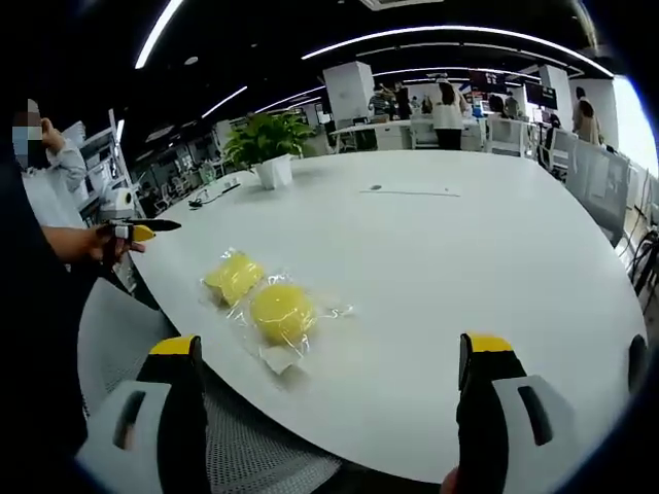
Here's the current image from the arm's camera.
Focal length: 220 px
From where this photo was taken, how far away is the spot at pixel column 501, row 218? Around 35.8 centimeters
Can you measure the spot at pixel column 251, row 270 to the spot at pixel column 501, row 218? Around 51.8 centimeters
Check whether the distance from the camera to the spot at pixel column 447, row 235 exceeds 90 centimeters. No
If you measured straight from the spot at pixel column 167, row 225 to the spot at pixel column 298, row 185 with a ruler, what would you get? Around 53.3 centimeters
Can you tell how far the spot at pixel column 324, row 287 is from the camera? Around 32.3 centimeters
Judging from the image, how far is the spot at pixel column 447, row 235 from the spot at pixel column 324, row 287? Around 24.2 centimeters
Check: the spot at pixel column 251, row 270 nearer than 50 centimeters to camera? Yes
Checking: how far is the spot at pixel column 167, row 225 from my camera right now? Around 37.7 centimeters
